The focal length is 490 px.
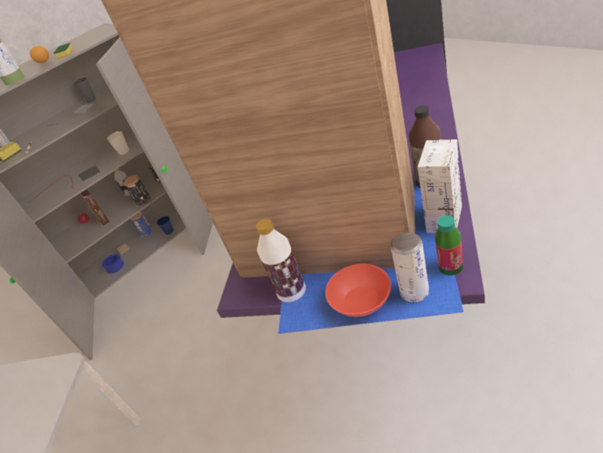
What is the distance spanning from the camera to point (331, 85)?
734 millimetres

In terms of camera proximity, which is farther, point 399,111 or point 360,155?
point 399,111

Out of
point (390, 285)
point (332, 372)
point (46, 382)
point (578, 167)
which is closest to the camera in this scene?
point (390, 285)

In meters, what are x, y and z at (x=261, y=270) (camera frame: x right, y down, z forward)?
(-0.086, 0.094, 1.047)

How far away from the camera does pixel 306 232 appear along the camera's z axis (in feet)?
3.113

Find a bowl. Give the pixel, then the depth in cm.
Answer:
(358, 290), 95.3 cm

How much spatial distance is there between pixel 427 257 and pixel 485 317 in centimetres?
110.1

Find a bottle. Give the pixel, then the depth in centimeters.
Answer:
[280,263], 91.4 centimeters

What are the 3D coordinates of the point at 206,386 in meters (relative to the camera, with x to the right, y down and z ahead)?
(-0.395, 0.663, 2.029)

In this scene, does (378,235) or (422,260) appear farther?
(378,235)

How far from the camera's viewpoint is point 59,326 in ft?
7.054

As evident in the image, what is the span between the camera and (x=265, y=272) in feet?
3.443

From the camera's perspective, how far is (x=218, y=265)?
258.4 cm

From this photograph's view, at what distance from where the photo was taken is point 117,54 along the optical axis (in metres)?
2.136

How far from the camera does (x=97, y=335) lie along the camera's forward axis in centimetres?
242.9

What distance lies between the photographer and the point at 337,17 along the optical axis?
0.665m

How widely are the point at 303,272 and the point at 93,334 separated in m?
1.807

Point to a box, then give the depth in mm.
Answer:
[439, 182], 926 mm

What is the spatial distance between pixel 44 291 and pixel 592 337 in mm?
2193

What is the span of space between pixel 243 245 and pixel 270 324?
49.26 inches
